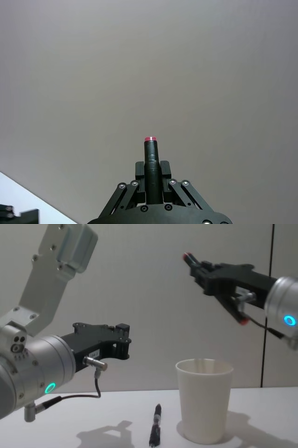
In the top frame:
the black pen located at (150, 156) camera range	6.1 inches
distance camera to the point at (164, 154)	12.7 inches
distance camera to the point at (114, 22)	14.2 inches
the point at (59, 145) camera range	18.0 inches
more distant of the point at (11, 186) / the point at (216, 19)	the point at (11, 186)
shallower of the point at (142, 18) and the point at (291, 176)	the point at (291, 176)
